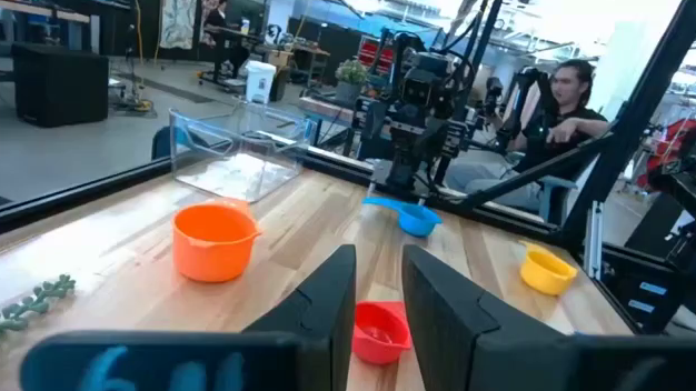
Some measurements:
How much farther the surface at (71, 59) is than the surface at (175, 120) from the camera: 225.7 cm.
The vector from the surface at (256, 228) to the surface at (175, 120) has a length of 25.8 cm.
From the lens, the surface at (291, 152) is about 66.1 cm away.
